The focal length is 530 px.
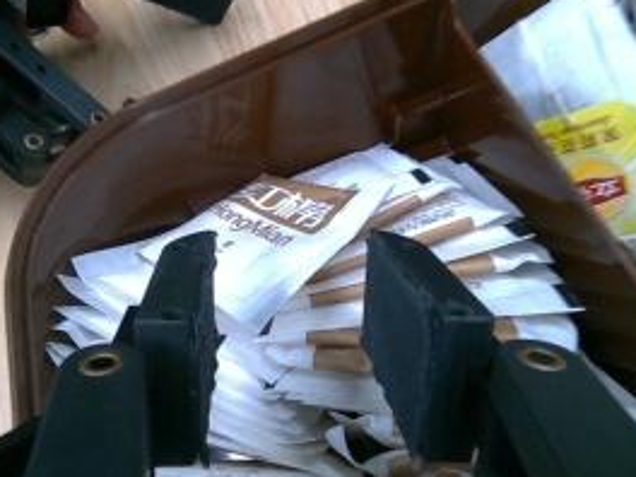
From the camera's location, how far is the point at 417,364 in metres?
0.077

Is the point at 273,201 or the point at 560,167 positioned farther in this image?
the point at 273,201

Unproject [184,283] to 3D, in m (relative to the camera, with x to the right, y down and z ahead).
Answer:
(-0.021, 0.007, 0.079)

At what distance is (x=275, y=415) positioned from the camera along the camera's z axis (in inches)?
4.44

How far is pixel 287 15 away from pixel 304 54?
0.335 ft

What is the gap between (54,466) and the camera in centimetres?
4.8

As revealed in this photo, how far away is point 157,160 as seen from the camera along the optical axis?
143mm

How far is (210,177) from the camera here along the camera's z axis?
0.516 ft

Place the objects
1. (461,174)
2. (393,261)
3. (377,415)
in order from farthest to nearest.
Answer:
(461,174), (377,415), (393,261)

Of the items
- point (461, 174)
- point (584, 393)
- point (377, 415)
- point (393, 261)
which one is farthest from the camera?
point (461, 174)

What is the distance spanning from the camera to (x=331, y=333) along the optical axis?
4.62 inches

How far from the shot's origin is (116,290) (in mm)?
135

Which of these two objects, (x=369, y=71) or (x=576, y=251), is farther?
(x=369, y=71)

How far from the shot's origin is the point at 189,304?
73mm

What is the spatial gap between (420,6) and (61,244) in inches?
4.41

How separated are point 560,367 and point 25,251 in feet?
0.379

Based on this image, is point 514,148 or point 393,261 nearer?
point 393,261

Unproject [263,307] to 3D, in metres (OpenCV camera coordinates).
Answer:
(-0.013, 0.016, 0.126)

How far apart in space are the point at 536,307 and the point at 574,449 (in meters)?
0.065

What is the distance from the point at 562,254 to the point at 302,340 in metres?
0.064

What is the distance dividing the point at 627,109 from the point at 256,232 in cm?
9.3

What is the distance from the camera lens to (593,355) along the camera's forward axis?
0.434 ft

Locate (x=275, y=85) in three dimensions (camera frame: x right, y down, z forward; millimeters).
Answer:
(-12, -41, 140)
